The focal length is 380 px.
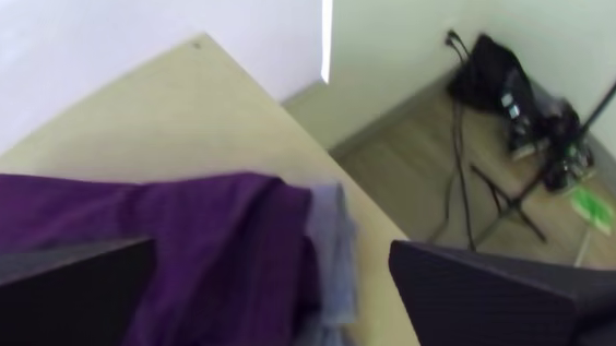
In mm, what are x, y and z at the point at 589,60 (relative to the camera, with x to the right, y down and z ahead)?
(1111, -414, 1110)

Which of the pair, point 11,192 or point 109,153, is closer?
point 11,192

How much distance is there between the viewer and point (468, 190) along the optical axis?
131.8cm

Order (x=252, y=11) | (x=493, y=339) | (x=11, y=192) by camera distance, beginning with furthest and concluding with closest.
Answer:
(x=252, y=11)
(x=11, y=192)
(x=493, y=339)

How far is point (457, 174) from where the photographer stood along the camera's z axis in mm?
1350

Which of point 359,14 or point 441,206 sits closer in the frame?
point 359,14

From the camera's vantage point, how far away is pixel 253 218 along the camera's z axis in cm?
22.5

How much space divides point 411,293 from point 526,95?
157.4 cm

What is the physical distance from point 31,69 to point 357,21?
67.8 centimetres

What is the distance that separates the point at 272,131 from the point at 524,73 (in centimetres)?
147.3

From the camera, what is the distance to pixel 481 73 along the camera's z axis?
53.31 inches

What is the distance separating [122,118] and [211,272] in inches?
9.40

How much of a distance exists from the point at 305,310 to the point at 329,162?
0.480 ft

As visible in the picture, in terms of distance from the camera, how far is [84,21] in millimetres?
411

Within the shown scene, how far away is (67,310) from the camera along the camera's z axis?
2.28 inches

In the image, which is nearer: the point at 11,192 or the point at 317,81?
the point at 11,192

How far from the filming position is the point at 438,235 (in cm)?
123.9

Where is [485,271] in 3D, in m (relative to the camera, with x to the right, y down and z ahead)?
(0.034, 0.019, 0.064)

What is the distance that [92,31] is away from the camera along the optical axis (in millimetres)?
428

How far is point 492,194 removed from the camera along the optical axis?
1.306 meters

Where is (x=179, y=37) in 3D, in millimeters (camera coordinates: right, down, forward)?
(-200, -213, 540)

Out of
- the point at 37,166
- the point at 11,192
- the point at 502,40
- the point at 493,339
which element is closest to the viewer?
the point at 493,339

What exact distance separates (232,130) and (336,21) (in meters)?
0.523
